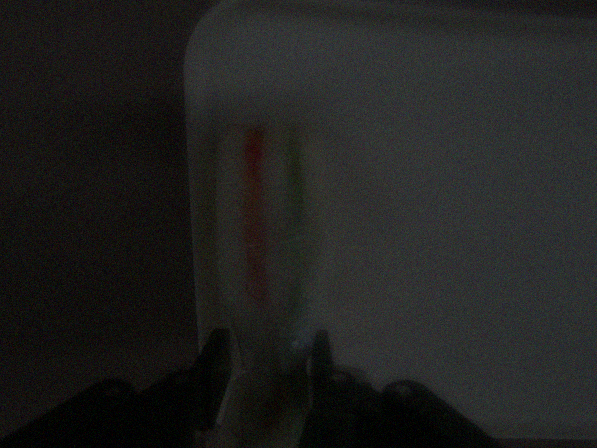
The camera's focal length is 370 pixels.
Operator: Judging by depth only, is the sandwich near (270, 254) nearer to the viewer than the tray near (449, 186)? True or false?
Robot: true
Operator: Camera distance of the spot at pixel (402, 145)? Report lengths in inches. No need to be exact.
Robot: ~8 inches
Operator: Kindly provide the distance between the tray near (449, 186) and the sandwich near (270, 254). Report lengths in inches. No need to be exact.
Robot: ~5 inches
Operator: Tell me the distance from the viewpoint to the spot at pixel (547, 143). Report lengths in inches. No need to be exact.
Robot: ~8 inches
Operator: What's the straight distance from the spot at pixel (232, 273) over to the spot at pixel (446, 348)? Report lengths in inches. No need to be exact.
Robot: ~7 inches
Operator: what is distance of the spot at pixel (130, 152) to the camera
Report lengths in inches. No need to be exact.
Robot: ~8 inches
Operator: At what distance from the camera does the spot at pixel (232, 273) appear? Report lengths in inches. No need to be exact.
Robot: ~5 inches
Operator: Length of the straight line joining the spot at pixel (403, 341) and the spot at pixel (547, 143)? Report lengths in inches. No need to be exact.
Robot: ~6 inches
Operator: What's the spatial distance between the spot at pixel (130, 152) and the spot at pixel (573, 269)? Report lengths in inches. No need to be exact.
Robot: ~11 inches
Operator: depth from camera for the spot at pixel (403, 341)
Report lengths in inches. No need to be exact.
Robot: ~10 inches
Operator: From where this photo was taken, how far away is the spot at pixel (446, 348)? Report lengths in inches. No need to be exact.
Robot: ~10 inches
